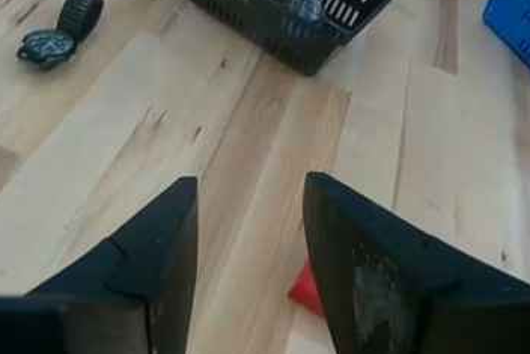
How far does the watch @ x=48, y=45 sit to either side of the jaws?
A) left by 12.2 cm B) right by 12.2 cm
A) left by 12.2 cm

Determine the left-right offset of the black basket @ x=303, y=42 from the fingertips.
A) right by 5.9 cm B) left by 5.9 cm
A) right by 5.9 cm

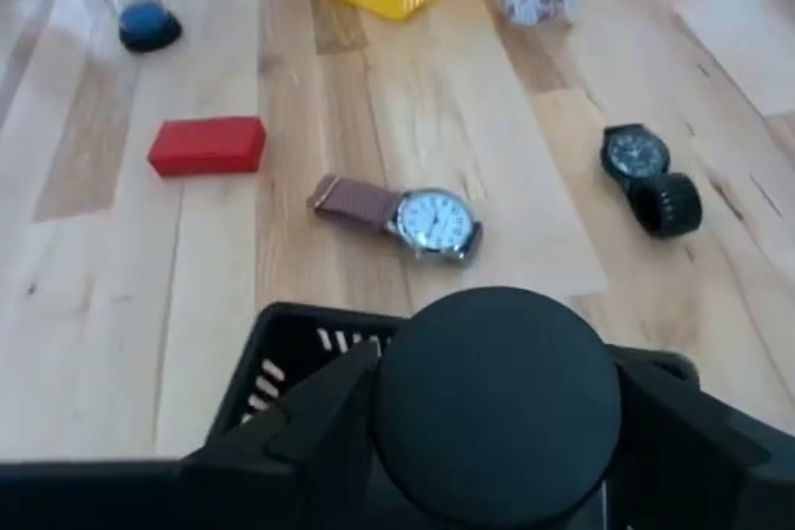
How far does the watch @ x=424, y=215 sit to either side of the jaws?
Left by 1.9 cm

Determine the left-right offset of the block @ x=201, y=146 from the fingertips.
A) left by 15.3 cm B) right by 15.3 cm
A) left by 15.3 cm

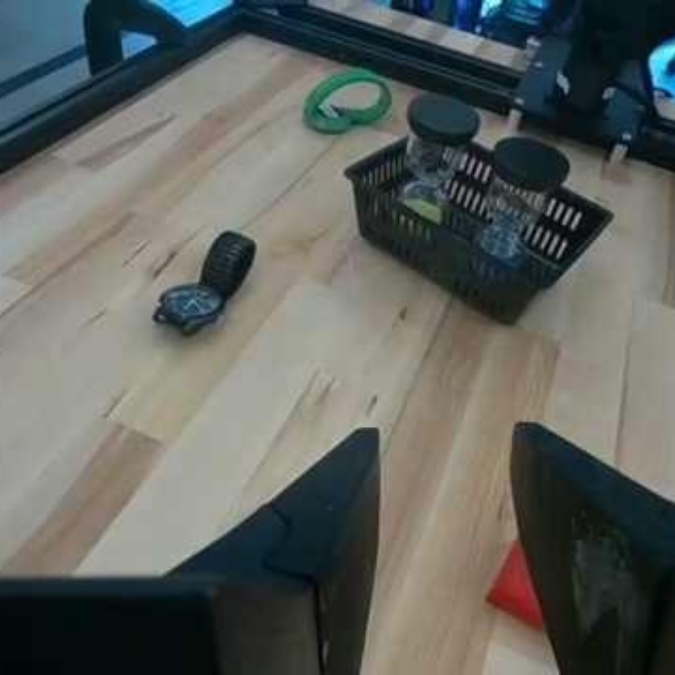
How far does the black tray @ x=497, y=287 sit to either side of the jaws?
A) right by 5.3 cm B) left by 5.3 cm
A) right by 5.3 cm

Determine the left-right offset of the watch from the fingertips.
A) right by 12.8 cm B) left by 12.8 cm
B) left by 12.8 cm

